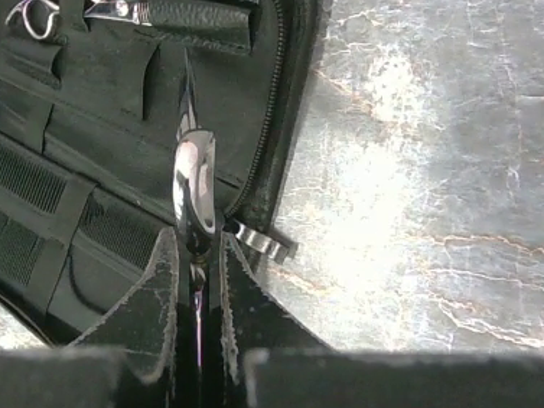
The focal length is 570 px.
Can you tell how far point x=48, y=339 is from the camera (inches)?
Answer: It's 11.0 in away.
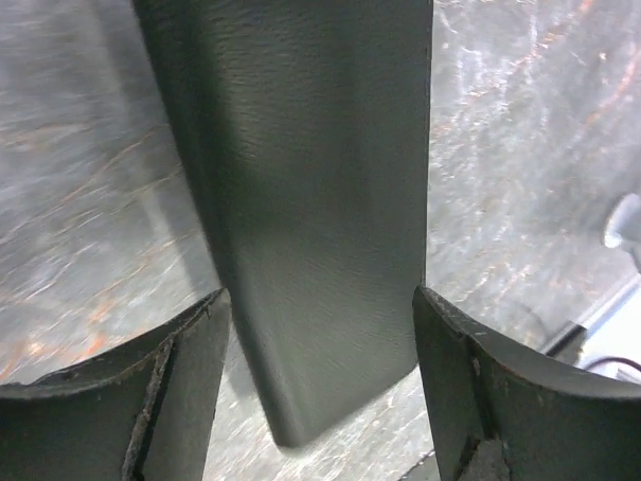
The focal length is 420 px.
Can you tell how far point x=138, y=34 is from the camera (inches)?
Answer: It's 5.5 in away.
